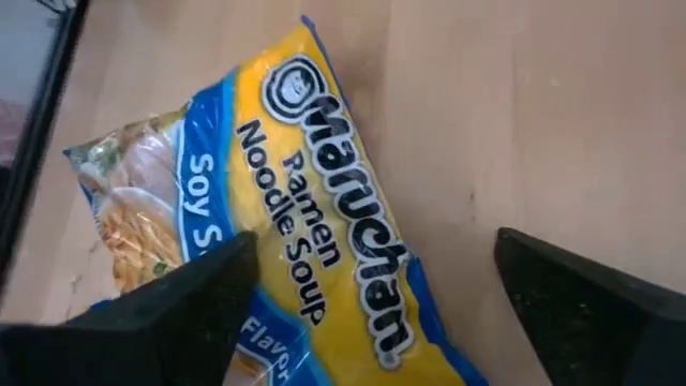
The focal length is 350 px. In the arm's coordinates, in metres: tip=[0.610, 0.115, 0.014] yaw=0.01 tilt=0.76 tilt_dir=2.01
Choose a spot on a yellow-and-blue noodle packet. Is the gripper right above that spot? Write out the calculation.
Yellow-and-blue noodle packet: pixel (249, 161)
Going straight down, the gripper lands at: (376, 253)
Error right in the image ≈ -0.033 m
Error up in the image ≈ 0.026 m
Image right, in the arm's axes = (cos(yaw), sin(yaw)) = (cos(0.01), sin(0.01)) = (1.000, 0.010)
Image up, in the arm's axes = (-sin(yaw), cos(yaw)) = (-0.010, 1.000)
Move = error right × image right + error up × image up = -0.033 × (1.000, 0.010) + 0.026 × (-0.010, 1.000) = (-0.033, 0.026) m
Goal = tip + move = (0.610, 0.115) + (-0.033, 0.026) = (0.577, 0.141) m
Length of the move = √((-0.033)² + 0.026²) = 0.042 m
Lined up (within 0.02 m)? 0.042 ≥ 0.02, so no
